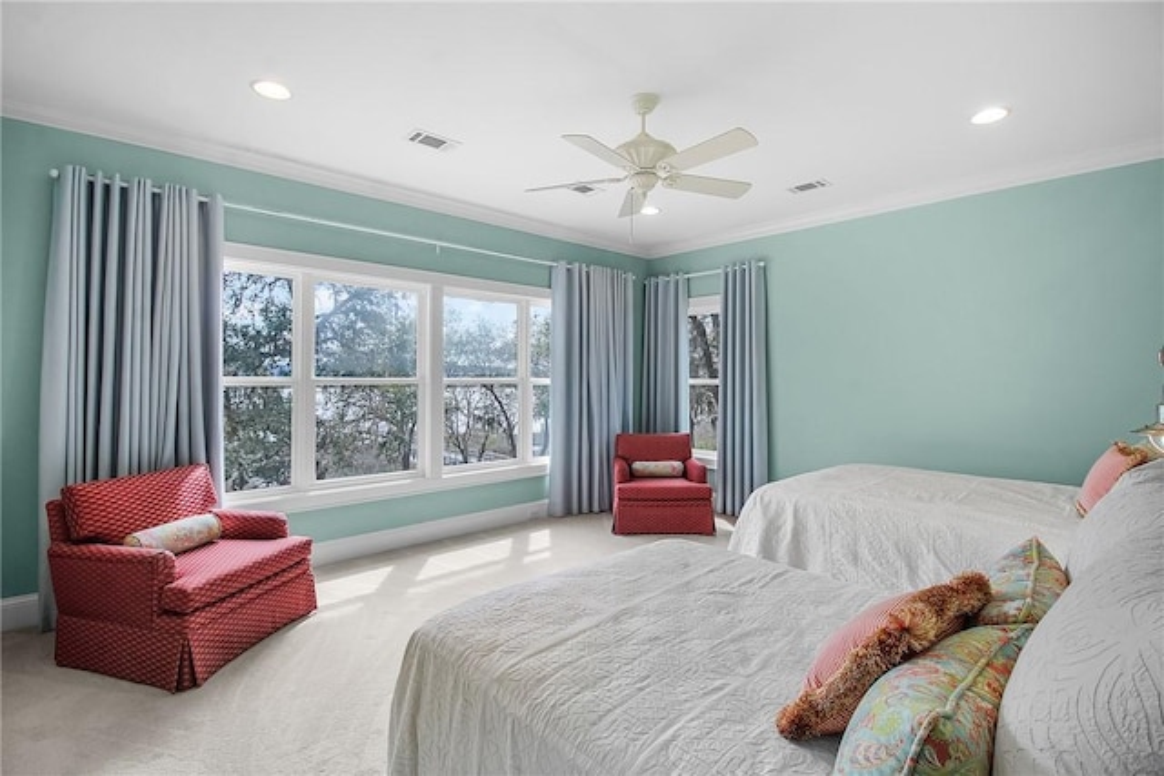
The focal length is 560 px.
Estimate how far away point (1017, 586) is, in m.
1.243
